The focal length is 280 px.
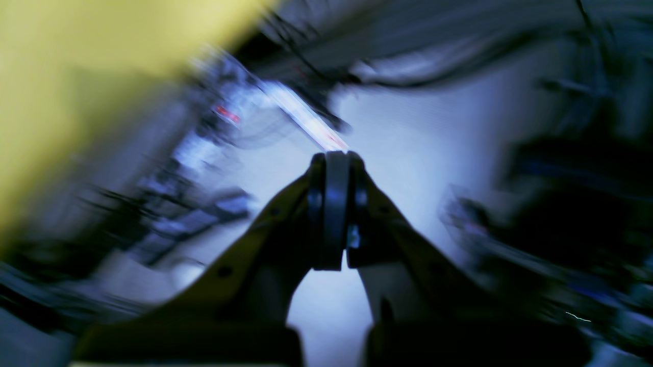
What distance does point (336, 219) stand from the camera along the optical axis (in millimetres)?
94
